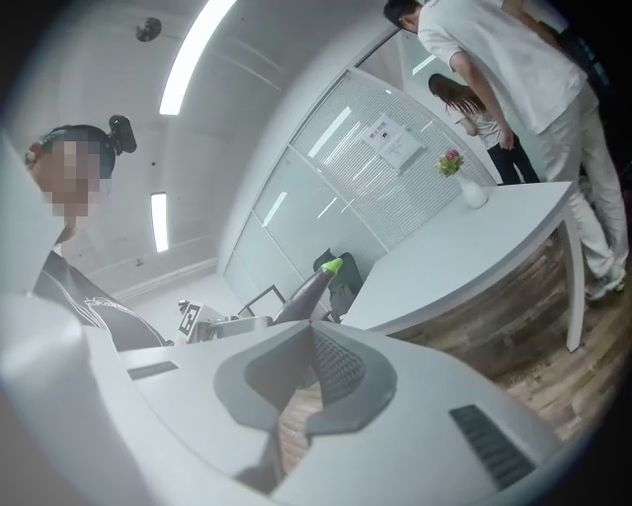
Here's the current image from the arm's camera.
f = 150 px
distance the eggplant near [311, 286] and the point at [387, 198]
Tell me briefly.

Somewhere around 137.3 cm.

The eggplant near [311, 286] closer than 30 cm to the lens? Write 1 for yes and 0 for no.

1

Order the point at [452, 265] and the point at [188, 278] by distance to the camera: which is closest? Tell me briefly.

Looks like the point at [452, 265].

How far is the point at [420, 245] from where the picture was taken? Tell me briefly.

The camera is 83.2 cm from the point at [420, 245].

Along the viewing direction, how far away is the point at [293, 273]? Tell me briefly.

Maybe 214.1 cm.

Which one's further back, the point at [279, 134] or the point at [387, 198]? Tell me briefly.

Looks like the point at [279, 134].

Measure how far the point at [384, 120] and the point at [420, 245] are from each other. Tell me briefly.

It's about 119.1 cm.

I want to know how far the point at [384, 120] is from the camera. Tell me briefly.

I'd say 104.5 cm.

